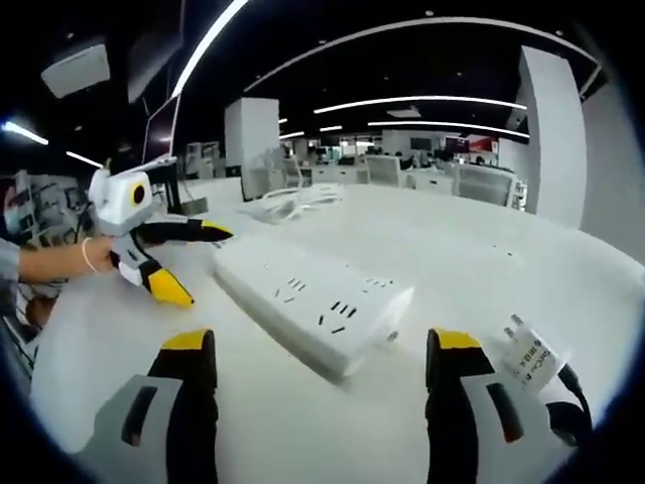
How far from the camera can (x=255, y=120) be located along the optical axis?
3.602 m

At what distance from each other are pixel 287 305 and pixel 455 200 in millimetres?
774

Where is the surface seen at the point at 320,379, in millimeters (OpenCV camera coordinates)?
(0, 92, 117)

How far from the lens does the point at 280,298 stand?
160mm

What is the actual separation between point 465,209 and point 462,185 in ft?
2.507

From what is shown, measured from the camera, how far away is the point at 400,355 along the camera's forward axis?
0.431 ft

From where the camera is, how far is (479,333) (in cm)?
13.3

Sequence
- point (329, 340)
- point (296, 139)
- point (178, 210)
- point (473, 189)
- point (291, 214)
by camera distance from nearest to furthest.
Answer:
point (329, 340) → point (291, 214) → point (178, 210) → point (473, 189) → point (296, 139)

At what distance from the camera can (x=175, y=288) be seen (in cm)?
16.5

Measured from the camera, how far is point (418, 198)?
27.35 inches

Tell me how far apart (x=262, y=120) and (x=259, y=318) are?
446.5 centimetres

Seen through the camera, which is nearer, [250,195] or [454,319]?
[454,319]

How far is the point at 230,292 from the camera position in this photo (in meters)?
0.210

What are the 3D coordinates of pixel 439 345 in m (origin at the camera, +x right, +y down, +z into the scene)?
(0.056, 0.050, 0.080)

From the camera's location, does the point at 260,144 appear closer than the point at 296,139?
Yes

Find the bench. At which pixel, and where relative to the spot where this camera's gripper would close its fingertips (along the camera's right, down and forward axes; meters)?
(473, 262), offset (0.215, -0.021, 0.129)

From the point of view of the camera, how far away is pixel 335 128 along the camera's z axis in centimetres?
473.4

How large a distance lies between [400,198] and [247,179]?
11.818 ft
